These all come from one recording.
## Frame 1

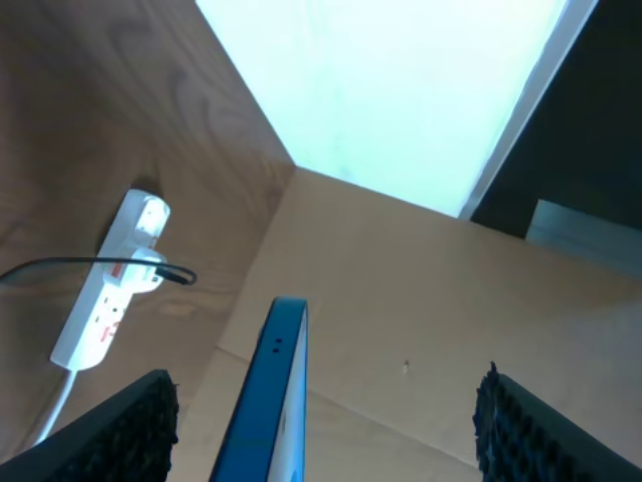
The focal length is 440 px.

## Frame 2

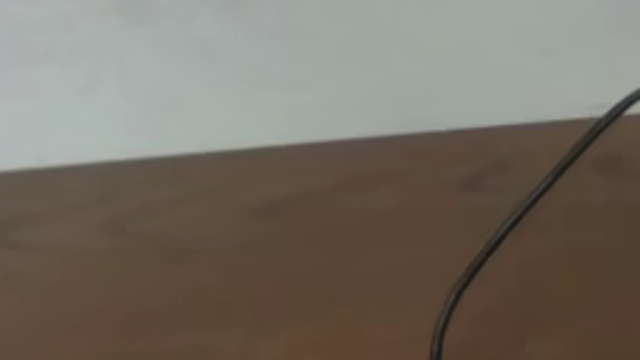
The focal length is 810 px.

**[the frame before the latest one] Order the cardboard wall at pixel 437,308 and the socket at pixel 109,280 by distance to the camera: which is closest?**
The socket is closer to the camera.

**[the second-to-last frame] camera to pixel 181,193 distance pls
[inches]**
About 23.0 inches from the camera.

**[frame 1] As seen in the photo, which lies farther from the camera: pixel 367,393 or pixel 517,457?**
pixel 367,393

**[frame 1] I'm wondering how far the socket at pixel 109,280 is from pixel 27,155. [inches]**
I'd say 5.8 inches.

